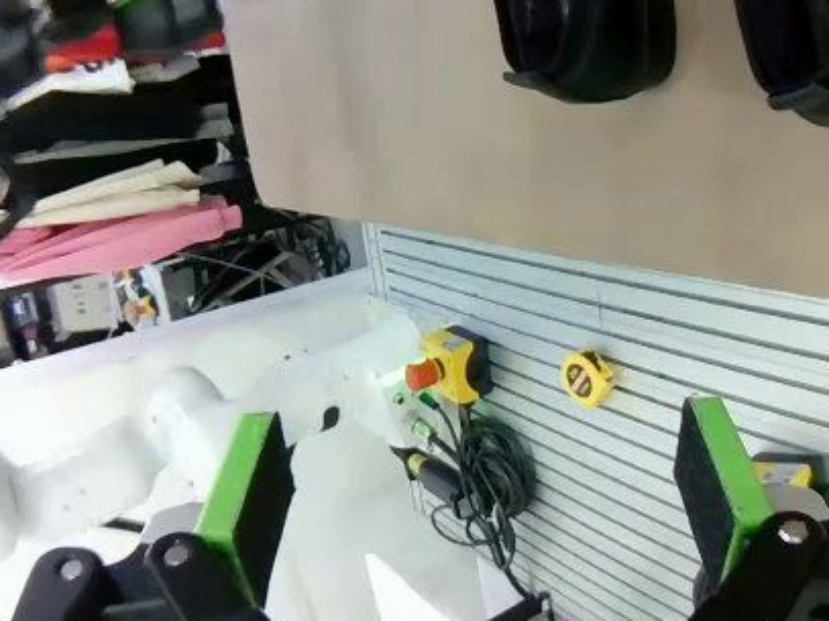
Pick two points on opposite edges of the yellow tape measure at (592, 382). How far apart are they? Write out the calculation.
True size ≈ 5.9 cm
Edge pixels: (567, 357), (606, 396)
Size in pixels = √((606 − 567)² + (396 − 357)²) = 55 px
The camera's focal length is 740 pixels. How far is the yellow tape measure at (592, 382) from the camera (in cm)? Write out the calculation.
Distance from the camera = focal length × true size / size in pixels = 740 × 5.9 / 55 = 79.4 cm
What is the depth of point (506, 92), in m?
0.578
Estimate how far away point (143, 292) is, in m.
3.333
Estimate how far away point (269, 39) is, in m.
0.951
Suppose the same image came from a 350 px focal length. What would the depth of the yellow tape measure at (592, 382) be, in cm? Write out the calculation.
Distance from the camera = focal length × true size / size in pixels = 350 × 5.9 / 55 = 37.5 cm
